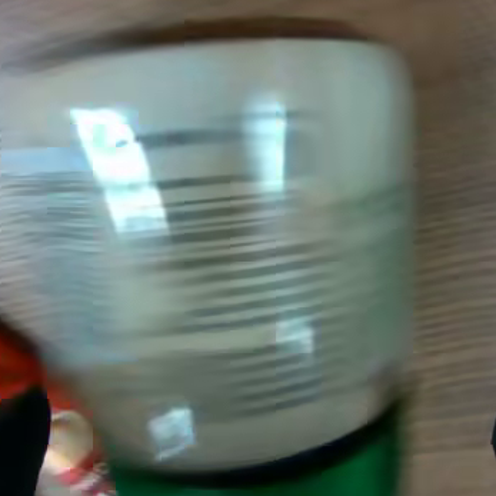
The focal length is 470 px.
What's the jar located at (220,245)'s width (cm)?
~11.2 cm

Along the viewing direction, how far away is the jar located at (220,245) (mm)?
~121 mm

